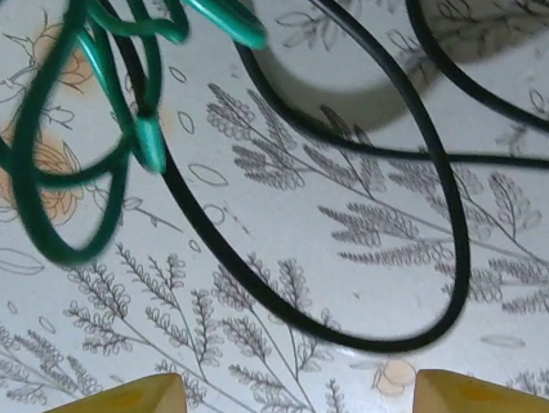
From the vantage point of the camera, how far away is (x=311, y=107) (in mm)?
123

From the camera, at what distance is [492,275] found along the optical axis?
4.96 inches

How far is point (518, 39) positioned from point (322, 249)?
69 millimetres

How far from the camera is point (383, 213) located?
12.8 cm

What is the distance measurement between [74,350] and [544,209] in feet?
0.487

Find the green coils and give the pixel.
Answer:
(144, 128)

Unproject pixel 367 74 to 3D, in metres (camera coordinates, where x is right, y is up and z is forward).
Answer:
(0.022, 0.031, 0.117)

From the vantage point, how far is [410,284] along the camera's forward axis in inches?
5.20

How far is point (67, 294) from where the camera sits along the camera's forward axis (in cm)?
16.2

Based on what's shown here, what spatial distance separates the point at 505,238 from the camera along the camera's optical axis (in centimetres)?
12.2

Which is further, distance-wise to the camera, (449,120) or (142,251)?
(142,251)

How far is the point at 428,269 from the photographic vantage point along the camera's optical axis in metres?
0.130

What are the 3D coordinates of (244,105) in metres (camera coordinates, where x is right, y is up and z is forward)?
(-0.007, 0.025, 0.127)

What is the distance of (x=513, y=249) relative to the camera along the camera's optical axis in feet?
0.402

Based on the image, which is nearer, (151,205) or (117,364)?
(151,205)

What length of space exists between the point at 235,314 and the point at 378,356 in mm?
43

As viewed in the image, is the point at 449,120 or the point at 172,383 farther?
the point at 449,120
